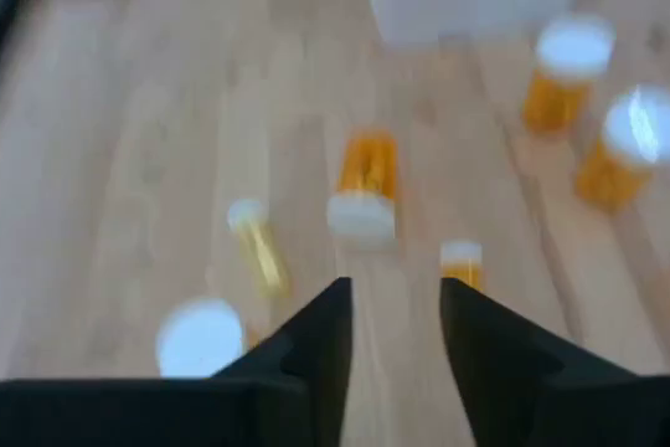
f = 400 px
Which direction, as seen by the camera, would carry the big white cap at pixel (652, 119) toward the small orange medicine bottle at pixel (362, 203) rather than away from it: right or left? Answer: left
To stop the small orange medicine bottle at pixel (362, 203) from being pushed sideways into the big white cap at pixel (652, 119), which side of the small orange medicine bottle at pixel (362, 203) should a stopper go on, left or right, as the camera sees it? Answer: right
